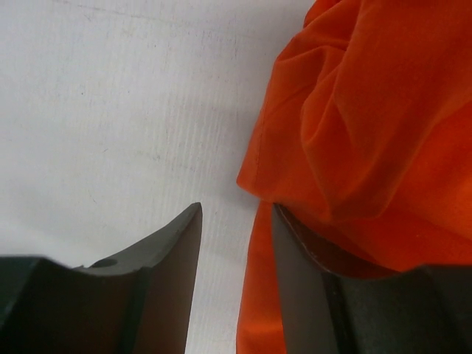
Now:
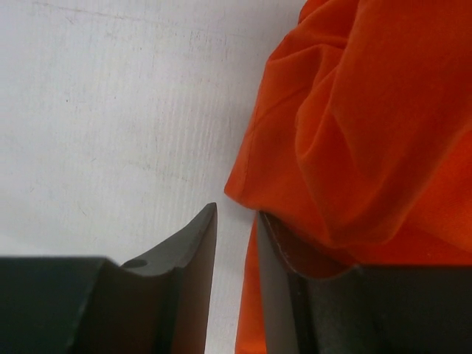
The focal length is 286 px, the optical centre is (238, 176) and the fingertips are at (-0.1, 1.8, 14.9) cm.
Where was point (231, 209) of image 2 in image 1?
[241, 198]
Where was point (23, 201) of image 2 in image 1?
[36, 189]
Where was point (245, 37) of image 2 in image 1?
[254, 37]
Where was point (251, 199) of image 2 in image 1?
[262, 189]
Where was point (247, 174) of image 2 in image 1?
[259, 165]
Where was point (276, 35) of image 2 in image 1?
[283, 37]
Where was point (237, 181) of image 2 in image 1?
[249, 171]
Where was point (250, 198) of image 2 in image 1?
[262, 188]
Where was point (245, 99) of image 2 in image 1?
[253, 95]
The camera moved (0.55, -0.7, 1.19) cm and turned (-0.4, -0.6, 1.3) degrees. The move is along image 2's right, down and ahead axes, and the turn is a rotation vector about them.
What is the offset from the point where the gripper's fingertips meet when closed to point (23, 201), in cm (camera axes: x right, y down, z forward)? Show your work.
In image 1: (36, 189)
Lens distortion: small
Corrected for the turn = (36, 189) rotated by (0.4, 0.6, -1.3) degrees = (41, 191)
Shift in x = 41 - 23 = 18 px
Pixels from centre = 41 - 238 = -197 px
Depth = (focal length · move right - pixels from centre · move ahead) / shift = (286 · 0.55 - (-197) · 1.19) / 18 = (157.3 - (-234.43)) / 18 = 391.73 / 18 = 21.8 cm
Right of the camera ≈ -16.7 cm
Down from the camera ≈ 2.0 cm
Offset = (right, down, depth) - fingertips = (-16.7, 2.0, 21.8) - (-0.1, 1.8, 14.9) = (-16.6, 0.2, 6.9) cm
Is that point where the fingertips would close? no
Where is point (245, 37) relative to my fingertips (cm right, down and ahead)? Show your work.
In image 1: (254, 37)
Lens distortion: small
Corrected for the turn = (254, 37) rotated by (0.4, 0.6, -1.3) degrees = (254, 34)
Shift in x = 254 - 245 = 9 px, too small to triangulate
Estimated depth ≈ 15.9 cm
Right of the camera = (x - centre x) · depth / focal length = (245 - 238) · 15.9 / 286 = 0.4 cm
Down from the camera = (y - centre y) · depth / focal length = (37 - 176) · 15.9 / 286 = -7.7 cm
Offset = (right, down, depth) - fingertips = (0.4, -7.7, 15.9) - (-0.1, 1.8, 14.9) = (0.5, -9.5, 1.0) cm
Is that point where the fingertips would close? no
